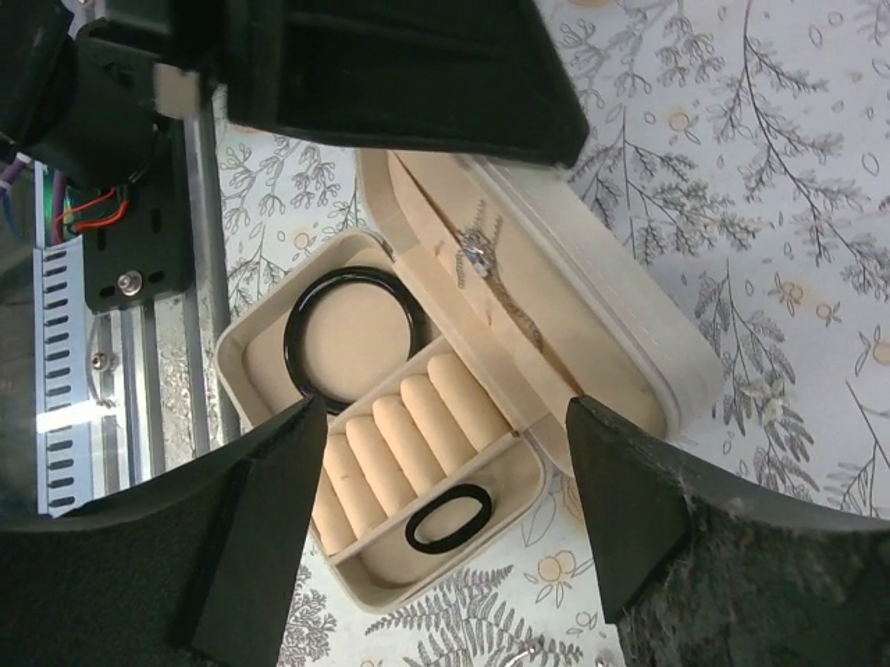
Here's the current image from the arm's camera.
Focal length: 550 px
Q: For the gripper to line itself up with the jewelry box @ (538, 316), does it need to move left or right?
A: right
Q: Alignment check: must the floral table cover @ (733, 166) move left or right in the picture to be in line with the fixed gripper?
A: left
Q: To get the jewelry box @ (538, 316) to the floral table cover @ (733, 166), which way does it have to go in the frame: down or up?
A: up
